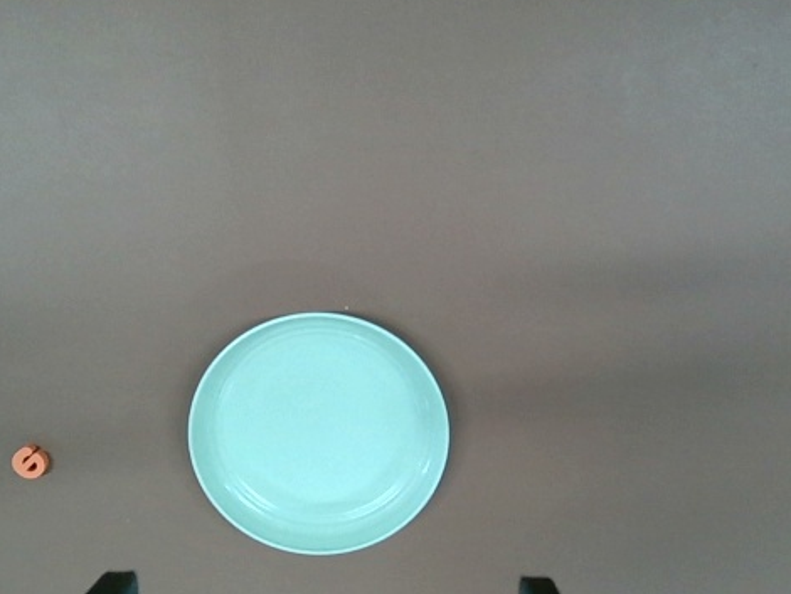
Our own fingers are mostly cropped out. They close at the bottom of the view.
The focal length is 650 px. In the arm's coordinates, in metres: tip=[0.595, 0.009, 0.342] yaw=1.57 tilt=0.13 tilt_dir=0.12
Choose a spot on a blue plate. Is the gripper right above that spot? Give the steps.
Blue plate: pixel (318, 414)
Going straight down, the gripper lands at: (351, 329)
Gap right in the picture ≈ -0.027 m
Gap up in the picture ≈ -0.068 m
Picture right, in the arm's axes = (cos(yaw), sin(yaw)) = (cos(1.57), sin(1.57)) = (0.001, 1.000)
Picture up, in the arm's axes = (-sin(yaw), cos(yaw)) = (-1.000, 0.001)
Move = gap right · picture right + gap up · picture up = -0.027 · (0.001, 1.000) + (-0.068) · (-1.000, 0.001) = (0.068, -0.027) m
New position = tip + move = (0.595, 0.009) + (0.068, -0.027) = (0.663, -0.018) m
Distance to move = √(0.068² + (-0.027)²) = 0.073 m
Lined up (within 0.02 m)? 0.073 ≥ 0.02, so no
